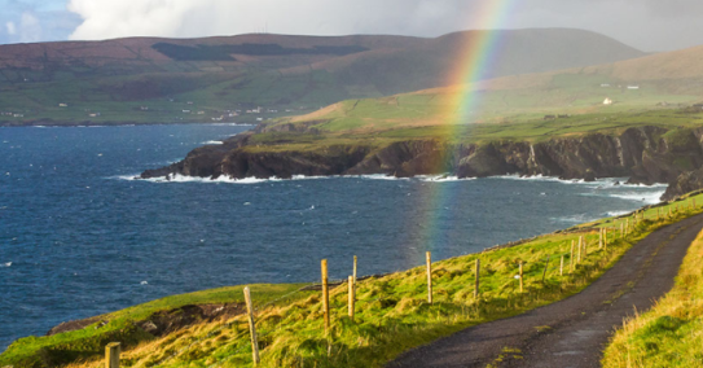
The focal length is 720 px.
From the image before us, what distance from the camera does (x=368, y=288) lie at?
47.7m

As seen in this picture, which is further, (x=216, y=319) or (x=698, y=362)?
(x=216, y=319)

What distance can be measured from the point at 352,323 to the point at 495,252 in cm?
5098

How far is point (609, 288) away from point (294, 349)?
25328 mm

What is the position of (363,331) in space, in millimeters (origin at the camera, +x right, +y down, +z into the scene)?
(393, 4639, 22635)

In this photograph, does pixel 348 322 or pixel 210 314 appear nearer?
pixel 348 322

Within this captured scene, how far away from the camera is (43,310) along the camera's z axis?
246 ft

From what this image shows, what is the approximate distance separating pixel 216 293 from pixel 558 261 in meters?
31.9

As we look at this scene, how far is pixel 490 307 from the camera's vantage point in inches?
1257

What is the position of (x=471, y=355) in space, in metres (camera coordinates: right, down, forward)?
(3.72, 5.31, 21.75)

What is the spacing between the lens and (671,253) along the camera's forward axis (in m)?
51.9

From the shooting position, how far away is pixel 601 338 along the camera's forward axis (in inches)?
936

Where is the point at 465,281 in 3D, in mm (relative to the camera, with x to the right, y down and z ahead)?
(7252, 6231, 45112)

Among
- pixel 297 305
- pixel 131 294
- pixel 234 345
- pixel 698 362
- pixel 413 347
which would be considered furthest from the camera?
pixel 131 294

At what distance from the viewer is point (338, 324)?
23.9 meters

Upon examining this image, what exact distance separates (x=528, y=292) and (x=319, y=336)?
17585mm

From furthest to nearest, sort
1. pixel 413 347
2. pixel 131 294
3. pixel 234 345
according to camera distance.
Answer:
1. pixel 131 294
2. pixel 234 345
3. pixel 413 347

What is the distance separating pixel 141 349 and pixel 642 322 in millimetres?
29600

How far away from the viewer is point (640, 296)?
1369 inches

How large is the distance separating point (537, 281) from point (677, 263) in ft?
42.7

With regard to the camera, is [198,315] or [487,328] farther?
[198,315]

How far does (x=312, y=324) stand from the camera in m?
29.9

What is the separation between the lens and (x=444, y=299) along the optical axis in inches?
1339
